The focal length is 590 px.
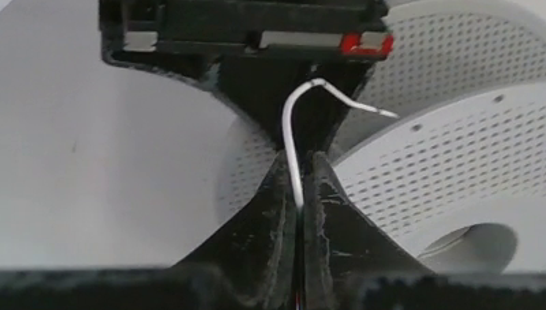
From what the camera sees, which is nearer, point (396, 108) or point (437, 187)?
point (437, 187)

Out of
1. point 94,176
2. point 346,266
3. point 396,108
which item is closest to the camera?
point 346,266

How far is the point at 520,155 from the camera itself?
215mm

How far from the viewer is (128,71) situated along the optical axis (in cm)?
46.1

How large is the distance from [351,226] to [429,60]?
6.56 inches

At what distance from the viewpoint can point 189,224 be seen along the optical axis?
0.469 m

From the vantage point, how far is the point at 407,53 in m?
0.242

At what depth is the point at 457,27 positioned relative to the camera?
242 mm

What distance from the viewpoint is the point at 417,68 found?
0.245 meters

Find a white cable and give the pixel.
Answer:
(288, 123)

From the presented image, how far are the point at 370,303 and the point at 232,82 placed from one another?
196 mm

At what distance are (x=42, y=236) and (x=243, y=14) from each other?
38.5cm

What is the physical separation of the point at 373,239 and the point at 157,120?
38.8 cm

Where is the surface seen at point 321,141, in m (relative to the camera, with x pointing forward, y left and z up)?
(0.257, -0.022, 0.006)

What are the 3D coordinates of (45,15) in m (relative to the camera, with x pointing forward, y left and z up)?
(0.473, 0.182, 0.113)

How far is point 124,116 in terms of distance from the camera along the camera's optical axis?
0.468 m

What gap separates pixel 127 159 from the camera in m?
0.474

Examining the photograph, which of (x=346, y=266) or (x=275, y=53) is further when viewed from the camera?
(x=275, y=53)
